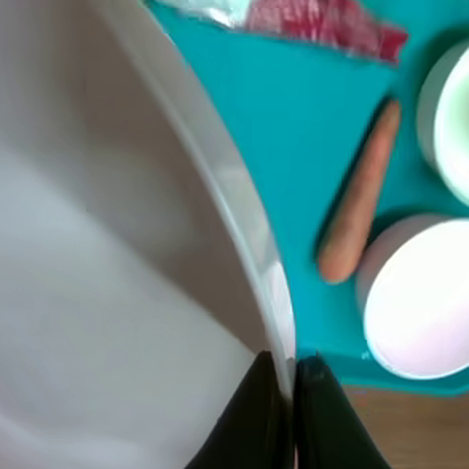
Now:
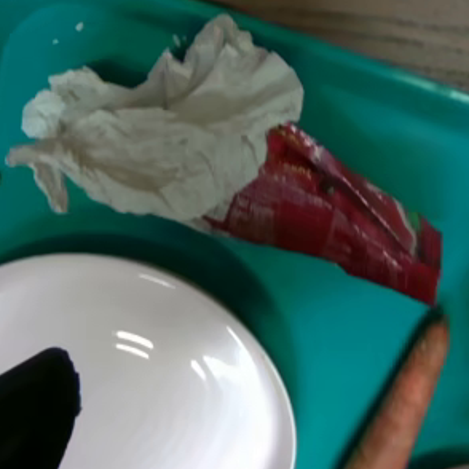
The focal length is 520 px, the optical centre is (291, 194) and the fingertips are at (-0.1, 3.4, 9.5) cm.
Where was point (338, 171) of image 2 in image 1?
out of view
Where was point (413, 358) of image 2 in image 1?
[378, 125]
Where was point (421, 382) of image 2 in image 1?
[386, 142]
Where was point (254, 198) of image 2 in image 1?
[267, 5]
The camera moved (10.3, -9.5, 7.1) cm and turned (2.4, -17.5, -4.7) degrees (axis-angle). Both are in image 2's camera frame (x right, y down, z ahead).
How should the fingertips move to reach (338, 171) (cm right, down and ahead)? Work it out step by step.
Same point in image 1: out of view, so can't triangulate
Estimated depth ≈ 21.4 cm
Right of the camera = (x - centre x) * depth / focal length = (338 - 291) * 21.4 / 520 = 1.9 cm
Down from the camera = (y - centre y) * depth / focal length = (171 - 194) * 21.4 / 520 = -0.9 cm
From the fingertips = (right, down, depth) - fingertips = (1.9, -0.9, 21.4) - (-0.1, 3.4, 9.5) = (2.0, -4.3, 11.9) cm
Between the fingers? no
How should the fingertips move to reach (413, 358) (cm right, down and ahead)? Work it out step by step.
Same point in image 1: (378, 125)
Lens distortion: small
Without the rotation = (378, 125) rotated by (-2.4, 17.5, 4.7) degrees = (560, 156)
Disparity in y = 156 - 358 = -202 px
Pixels from centre = 156 - 194 = -38 px
Depth = (focal length * move down - pixels from centre * move ahead) / disparity = (520 * (-9.5) - (-38) * 7.1) / (-202) = (-4940 - (-269.8)) / (-202) = -4670.2 / (-202) = 23.1 cm
Right of the camera = (x - centre x) * depth / focal length = (413 - 291) * 23.1 / 520 = 5.4 cm
Down from the camera = (y - centre y) * depth / focal length = (358 - 194) * 23.1 / 520 = 7.3 cm
From the fingertips = (right, down, depth) - fingertips = (5.4, 7.3, 23.1) - (-0.1, 3.4, 9.5) = (5.5, 3.9, 13.6) cm
Between the fingers? no
